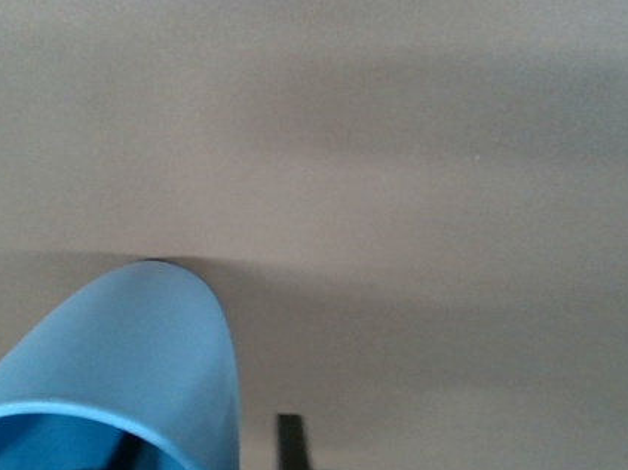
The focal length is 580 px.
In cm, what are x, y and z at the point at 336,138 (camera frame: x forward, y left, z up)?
(20.2, -0.7, 3.3)

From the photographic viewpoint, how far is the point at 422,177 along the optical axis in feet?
0.683

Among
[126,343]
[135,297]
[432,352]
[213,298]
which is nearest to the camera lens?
[126,343]

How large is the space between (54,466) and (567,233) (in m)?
0.195

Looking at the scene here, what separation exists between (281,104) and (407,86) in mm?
43

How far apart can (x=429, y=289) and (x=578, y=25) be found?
0.102 m

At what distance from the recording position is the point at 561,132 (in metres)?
0.206

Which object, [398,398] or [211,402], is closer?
[211,402]

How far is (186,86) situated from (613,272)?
17.1cm

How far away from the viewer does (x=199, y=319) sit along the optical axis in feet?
0.587

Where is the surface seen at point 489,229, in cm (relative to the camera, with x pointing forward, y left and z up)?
(21.7, -6.3, 0.2)

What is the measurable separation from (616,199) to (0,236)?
227 millimetres

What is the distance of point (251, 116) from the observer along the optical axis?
0.197 m

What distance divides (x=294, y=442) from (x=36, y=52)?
0.150 m

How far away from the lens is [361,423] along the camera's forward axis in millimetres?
245

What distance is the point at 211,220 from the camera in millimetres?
209

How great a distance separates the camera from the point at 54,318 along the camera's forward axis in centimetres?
15.8

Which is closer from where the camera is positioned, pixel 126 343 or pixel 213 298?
pixel 126 343

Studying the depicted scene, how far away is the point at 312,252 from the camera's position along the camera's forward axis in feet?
0.709

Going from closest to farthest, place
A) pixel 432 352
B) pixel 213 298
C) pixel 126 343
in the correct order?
pixel 126 343 → pixel 213 298 → pixel 432 352

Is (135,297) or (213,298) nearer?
(135,297)

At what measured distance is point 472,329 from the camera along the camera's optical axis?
23.1 cm

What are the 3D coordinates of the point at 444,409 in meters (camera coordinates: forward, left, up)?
(0.244, -0.054, -0.073)
